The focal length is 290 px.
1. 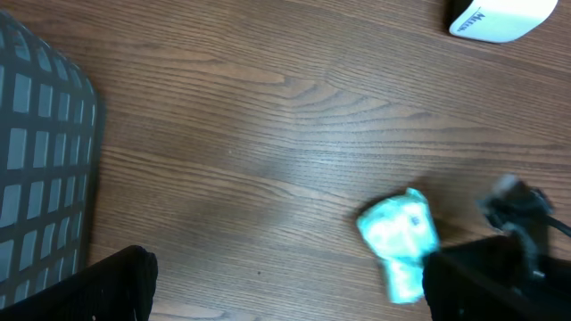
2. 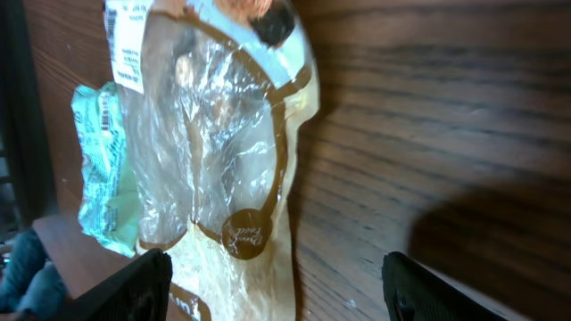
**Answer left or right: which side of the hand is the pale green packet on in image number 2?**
Left

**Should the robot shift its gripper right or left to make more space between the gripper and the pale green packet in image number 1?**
Left

